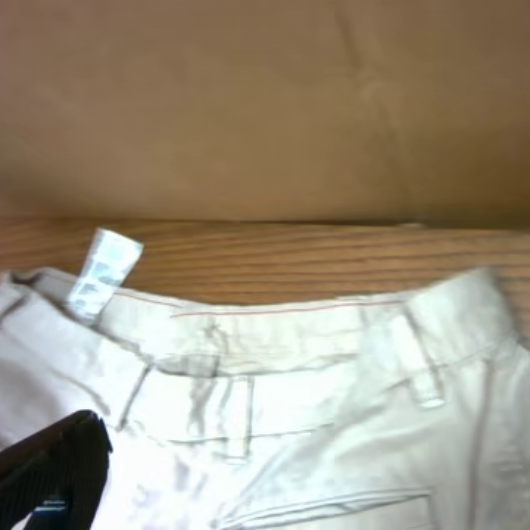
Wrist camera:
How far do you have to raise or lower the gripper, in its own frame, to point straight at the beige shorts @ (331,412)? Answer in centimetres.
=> down by 13.6
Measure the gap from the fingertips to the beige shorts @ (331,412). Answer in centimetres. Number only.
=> 20.9
